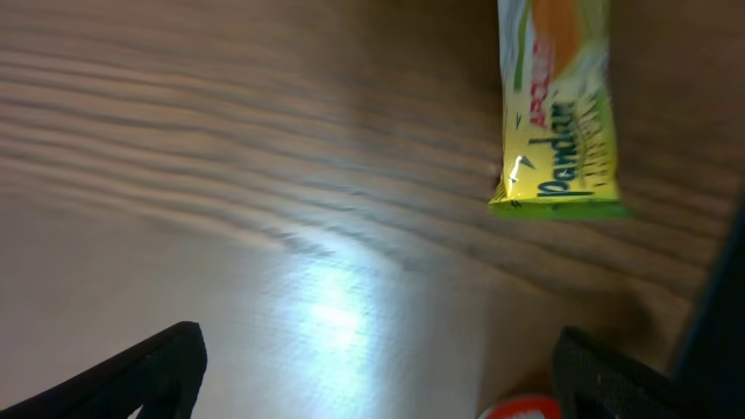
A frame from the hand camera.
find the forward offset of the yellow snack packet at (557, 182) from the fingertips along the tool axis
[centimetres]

7.8 centimetres

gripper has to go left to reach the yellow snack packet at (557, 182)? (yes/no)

No

